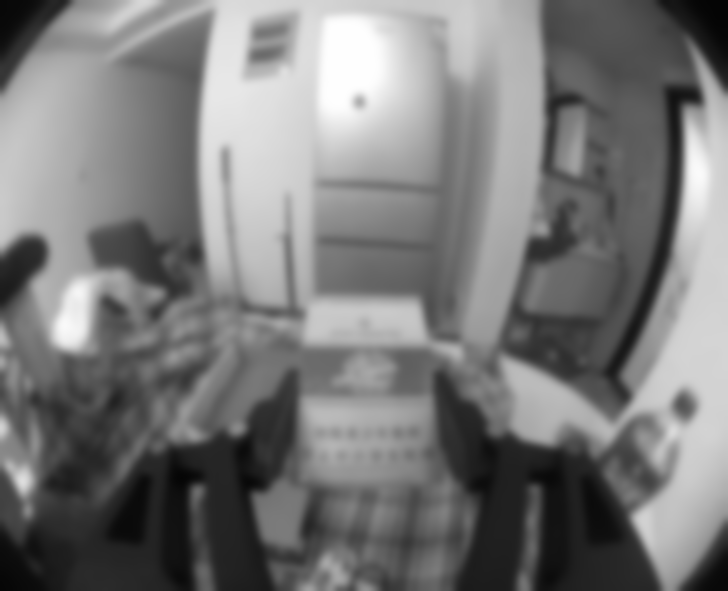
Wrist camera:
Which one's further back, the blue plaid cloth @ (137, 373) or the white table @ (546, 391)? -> The white table
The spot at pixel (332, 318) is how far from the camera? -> About 12.3cm
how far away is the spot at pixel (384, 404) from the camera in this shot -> About 10.0cm
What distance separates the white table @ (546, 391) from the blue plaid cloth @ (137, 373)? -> About 70.6cm
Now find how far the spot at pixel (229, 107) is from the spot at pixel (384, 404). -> About 193.0cm
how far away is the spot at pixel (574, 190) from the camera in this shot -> About 135.3cm
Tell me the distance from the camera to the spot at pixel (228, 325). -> About 52.5cm
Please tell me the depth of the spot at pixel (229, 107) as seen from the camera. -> About 128.5cm
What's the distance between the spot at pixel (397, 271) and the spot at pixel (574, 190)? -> About 140.4cm
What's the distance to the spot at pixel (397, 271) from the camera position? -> About 121.6cm
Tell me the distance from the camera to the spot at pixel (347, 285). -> About 126.3cm
